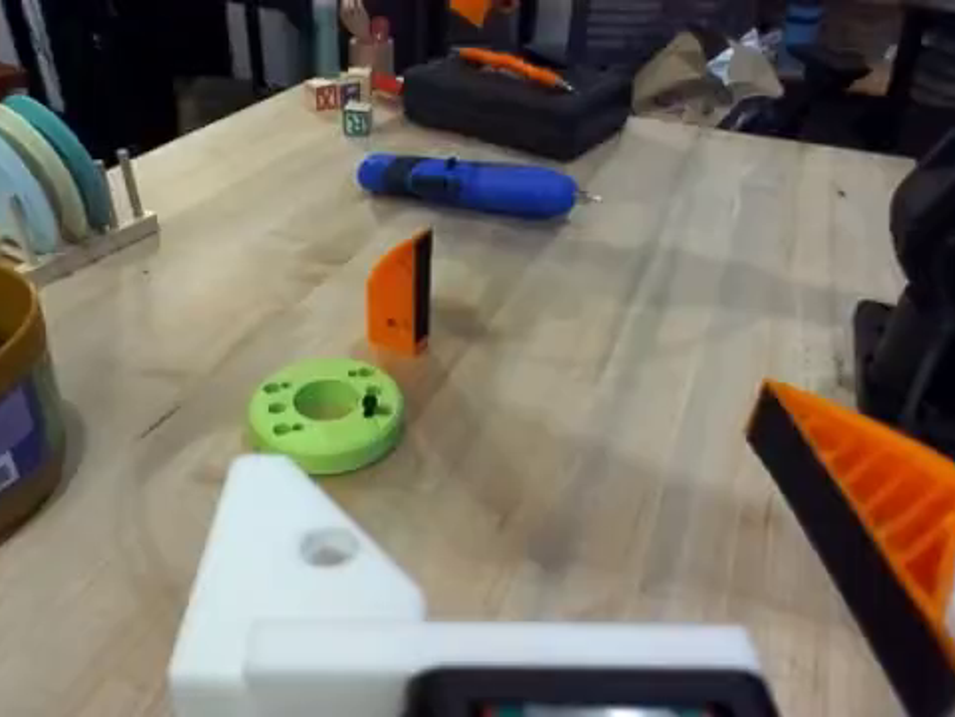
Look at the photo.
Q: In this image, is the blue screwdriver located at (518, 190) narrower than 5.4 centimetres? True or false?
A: true
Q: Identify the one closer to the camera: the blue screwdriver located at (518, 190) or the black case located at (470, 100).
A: the blue screwdriver
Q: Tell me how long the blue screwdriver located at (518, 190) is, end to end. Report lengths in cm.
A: 23.5 centimetres
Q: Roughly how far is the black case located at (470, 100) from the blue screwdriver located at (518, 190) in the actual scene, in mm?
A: 235 millimetres
